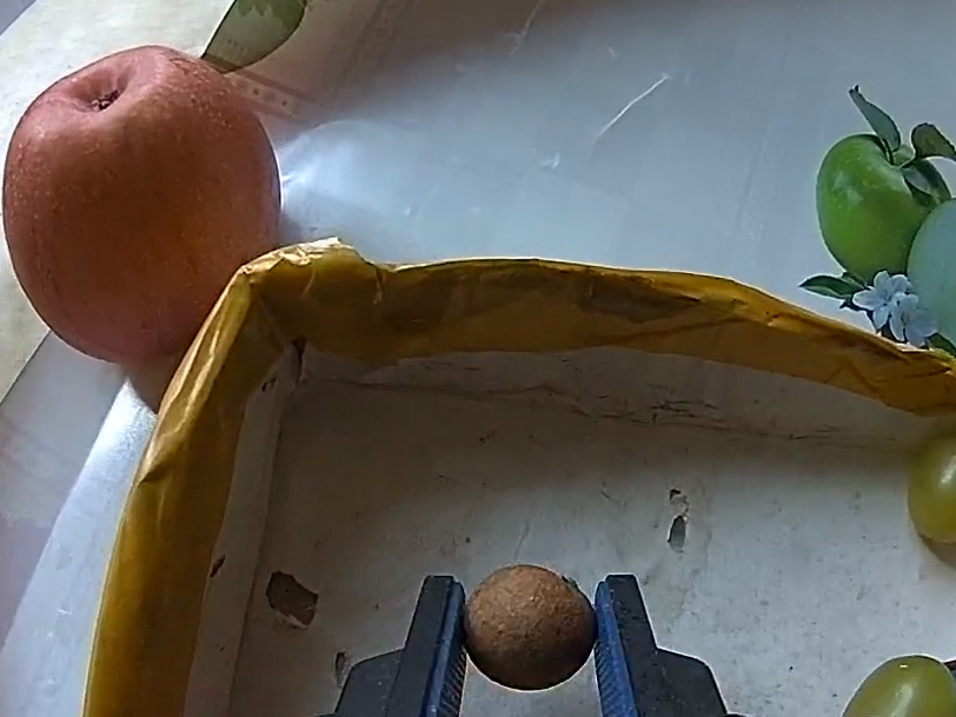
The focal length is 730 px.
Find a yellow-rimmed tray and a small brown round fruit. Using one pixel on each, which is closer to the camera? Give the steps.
Yellow-rimmed tray: pixel (564, 299), depth ≈ 13.5 cm
Small brown round fruit: pixel (529, 623), depth ≈ 10.7 cm
Compare the depths: 10.7 < 13.5
Closer: small brown round fruit
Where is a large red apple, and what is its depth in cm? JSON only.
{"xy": [140, 205], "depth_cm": 12.5}
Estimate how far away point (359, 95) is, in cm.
19.3
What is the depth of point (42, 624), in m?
0.140
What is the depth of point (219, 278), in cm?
14.3
